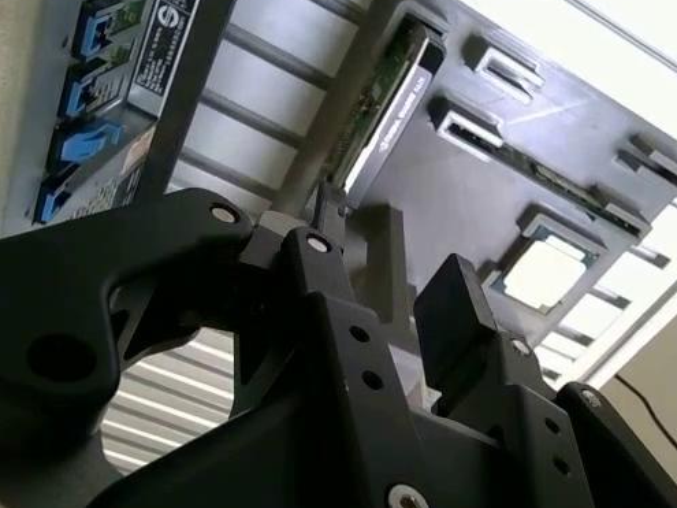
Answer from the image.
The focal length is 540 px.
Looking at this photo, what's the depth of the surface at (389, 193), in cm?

33.2 cm.

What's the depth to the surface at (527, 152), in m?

0.313 m.

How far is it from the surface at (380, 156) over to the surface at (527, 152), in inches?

4.5 in.

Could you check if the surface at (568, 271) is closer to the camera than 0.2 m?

No.

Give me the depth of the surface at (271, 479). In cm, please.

6.6 cm.

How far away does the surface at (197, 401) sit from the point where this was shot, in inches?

17.6 in.

